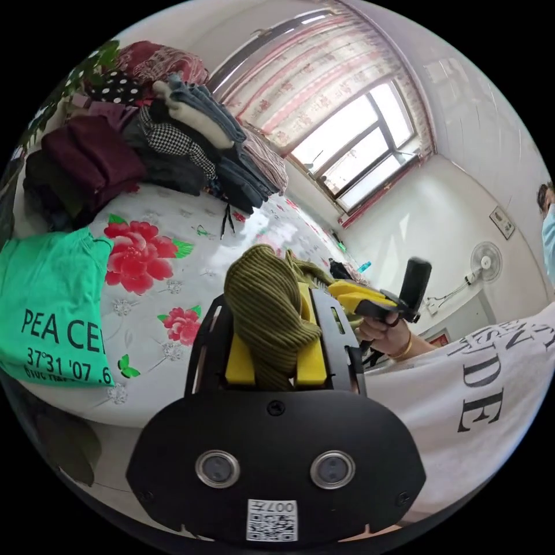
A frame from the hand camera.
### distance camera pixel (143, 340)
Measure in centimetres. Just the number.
22

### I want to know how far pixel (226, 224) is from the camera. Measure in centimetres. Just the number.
64

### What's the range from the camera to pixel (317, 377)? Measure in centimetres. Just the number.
6

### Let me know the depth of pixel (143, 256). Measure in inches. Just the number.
12

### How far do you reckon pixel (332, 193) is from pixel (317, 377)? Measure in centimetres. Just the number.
323

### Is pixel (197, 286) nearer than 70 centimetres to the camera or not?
Yep.

